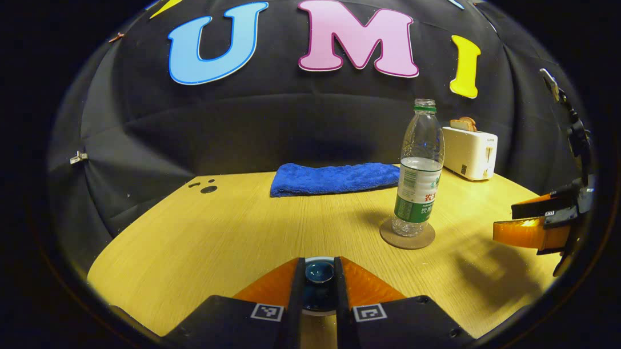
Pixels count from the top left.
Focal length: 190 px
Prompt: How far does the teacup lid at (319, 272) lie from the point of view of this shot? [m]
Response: 0.117

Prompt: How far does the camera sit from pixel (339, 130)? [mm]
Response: 494

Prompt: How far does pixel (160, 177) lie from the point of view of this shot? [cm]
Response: 52.8

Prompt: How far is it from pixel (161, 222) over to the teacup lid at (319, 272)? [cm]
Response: 39.8

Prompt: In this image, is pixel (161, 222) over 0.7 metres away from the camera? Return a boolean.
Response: False

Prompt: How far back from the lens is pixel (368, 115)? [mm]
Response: 468

